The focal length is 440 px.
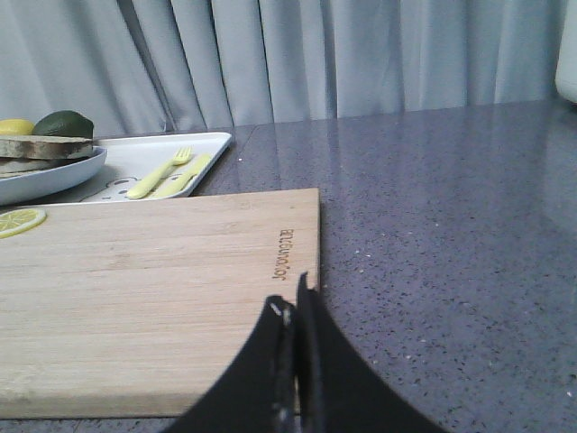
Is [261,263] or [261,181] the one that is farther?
[261,181]

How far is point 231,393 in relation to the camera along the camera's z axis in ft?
0.232

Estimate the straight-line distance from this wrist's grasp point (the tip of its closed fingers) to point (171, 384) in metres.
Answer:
0.117

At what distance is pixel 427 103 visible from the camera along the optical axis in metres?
0.731

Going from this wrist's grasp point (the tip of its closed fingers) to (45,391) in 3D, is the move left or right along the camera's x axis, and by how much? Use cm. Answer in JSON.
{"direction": "left", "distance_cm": 11.6}

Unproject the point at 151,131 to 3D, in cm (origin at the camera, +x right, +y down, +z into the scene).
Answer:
(-23.8, -13.2, 78.7)

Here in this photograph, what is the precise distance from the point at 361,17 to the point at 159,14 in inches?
12.50

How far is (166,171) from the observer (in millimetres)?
536

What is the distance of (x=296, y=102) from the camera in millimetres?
758

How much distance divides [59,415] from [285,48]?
0.628m

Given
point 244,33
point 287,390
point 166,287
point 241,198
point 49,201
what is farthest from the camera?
point 244,33

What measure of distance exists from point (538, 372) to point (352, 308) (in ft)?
0.327

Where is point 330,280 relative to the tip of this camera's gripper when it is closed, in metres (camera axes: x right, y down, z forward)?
(0.027, 0.018, 0.182)

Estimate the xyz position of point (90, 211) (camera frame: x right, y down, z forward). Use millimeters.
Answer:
(-182, 5, 415)

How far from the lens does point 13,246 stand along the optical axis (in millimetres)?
361

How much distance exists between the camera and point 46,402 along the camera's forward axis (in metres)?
0.211

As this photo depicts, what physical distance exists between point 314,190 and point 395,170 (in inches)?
5.01

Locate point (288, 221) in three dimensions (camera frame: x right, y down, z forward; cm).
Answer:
(0.3, 1.2, 35.3)

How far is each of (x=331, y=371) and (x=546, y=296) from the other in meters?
0.237

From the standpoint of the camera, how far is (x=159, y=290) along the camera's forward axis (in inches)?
10.97

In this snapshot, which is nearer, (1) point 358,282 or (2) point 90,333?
(2) point 90,333

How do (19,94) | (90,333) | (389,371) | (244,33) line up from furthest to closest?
(19,94)
(244,33)
(90,333)
(389,371)

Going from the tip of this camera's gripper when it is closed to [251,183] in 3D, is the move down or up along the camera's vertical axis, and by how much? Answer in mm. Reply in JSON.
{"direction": "up", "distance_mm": 57}

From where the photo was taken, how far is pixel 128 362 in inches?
8.77

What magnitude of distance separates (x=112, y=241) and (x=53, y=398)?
0.516 feet

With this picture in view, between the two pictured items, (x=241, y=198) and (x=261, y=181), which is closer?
(x=241, y=198)

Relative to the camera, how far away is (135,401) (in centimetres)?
20.6
